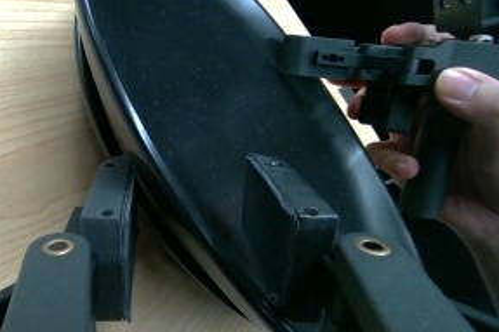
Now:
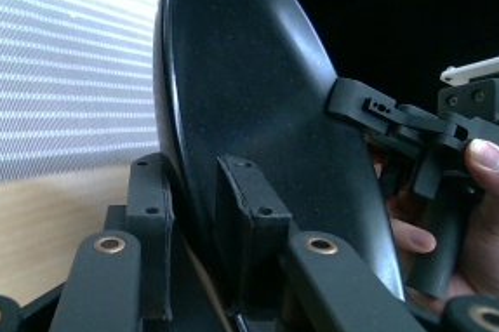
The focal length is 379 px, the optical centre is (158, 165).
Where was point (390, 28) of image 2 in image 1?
out of view
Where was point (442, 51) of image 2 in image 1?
out of view
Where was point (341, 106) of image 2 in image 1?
moved
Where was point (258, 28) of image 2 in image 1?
moved
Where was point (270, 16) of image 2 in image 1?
moved
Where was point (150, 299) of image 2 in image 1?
on the gripper
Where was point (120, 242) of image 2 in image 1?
on the gripper
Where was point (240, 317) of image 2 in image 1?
on the gripper
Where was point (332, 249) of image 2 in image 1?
on the gripper
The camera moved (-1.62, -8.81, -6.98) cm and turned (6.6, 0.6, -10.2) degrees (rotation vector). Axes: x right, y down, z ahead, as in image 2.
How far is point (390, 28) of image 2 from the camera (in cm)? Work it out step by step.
Same point in image 1: out of view, so can't triangulate
Estimated depth ≈ 105.2 cm
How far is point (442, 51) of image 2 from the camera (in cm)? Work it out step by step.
Same point in image 1: out of view, so can't triangulate
Estimated depth ≈ 97.0 cm
